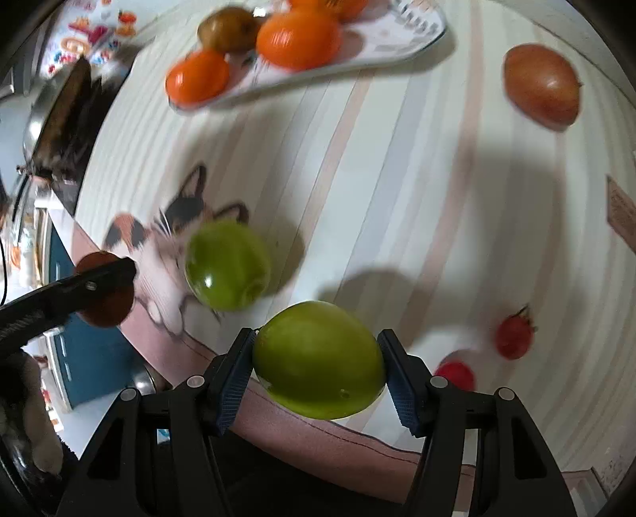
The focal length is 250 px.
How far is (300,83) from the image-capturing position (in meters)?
0.160

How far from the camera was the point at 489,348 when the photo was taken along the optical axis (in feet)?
0.405

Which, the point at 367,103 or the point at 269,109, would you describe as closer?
the point at 367,103

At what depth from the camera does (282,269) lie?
16.8 centimetres

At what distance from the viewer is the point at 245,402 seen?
0.183m

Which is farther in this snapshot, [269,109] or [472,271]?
[269,109]

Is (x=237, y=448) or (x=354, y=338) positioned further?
(x=237, y=448)

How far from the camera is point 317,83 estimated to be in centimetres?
15.5

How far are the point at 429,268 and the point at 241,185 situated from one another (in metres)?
0.148

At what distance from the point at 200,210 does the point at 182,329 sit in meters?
0.111

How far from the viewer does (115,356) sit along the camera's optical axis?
114.2cm

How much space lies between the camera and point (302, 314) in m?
0.096

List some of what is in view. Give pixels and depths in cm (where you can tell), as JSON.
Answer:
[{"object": "loose green fruit", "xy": [227, 264], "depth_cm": 12.8}, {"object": "onion", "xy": [542, 83]}, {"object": "plate", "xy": [397, 52]}]

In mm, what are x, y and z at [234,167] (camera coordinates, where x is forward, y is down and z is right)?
(180, -83, -67)

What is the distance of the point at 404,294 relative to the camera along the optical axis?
0.467ft

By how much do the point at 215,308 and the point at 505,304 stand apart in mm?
181

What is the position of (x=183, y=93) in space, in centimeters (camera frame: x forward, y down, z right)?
(14.8, -15.2, -11.4)

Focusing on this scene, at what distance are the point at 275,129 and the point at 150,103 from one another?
0.258m
